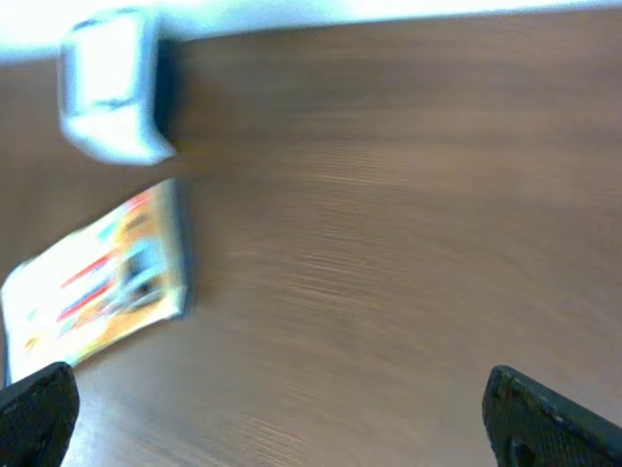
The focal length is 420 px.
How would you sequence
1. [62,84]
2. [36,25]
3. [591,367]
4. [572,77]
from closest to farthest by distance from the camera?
1. [591,367]
2. [572,77]
3. [36,25]
4. [62,84]

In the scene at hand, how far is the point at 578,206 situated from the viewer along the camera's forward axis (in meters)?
0.290

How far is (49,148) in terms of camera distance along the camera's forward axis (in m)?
0.492

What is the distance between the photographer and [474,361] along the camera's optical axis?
11.42 inches

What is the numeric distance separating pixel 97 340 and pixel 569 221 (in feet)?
1.321

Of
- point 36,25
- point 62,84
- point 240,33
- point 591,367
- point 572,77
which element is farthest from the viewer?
point 62,84

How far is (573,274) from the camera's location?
0.283m

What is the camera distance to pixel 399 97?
35.0 cm

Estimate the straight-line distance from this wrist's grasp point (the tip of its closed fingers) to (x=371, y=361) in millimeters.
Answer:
231

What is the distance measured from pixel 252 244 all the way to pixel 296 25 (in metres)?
0.215

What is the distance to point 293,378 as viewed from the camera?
1.078 ft

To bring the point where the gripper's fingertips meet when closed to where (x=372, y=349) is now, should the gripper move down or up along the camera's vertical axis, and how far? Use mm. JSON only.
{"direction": "down", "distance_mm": 51}

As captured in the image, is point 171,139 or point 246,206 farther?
point 171,139

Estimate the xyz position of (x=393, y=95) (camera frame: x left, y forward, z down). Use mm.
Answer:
(-67, 352, -114)

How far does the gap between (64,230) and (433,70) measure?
1.351 ft

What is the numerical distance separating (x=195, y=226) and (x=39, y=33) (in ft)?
1.108

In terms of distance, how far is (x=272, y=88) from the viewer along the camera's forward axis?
39.5 centimetres

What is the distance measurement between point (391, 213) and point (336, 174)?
5.8 cm

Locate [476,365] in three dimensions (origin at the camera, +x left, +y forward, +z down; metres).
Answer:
(-0.110, 0.289, 0.088)

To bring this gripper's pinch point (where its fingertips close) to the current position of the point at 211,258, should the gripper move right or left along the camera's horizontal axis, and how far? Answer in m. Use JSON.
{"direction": "left", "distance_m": 0.083}

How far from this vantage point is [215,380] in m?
0.350

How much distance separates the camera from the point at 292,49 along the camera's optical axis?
397 millimetres

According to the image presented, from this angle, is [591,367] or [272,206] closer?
[591,367]

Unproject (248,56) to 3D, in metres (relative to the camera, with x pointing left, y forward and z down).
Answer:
(0.063, 0.413, -0.176)

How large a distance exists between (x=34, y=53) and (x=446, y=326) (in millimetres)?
606

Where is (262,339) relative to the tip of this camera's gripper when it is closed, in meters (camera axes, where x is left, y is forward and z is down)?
(0.033, 0.249, 0.052)
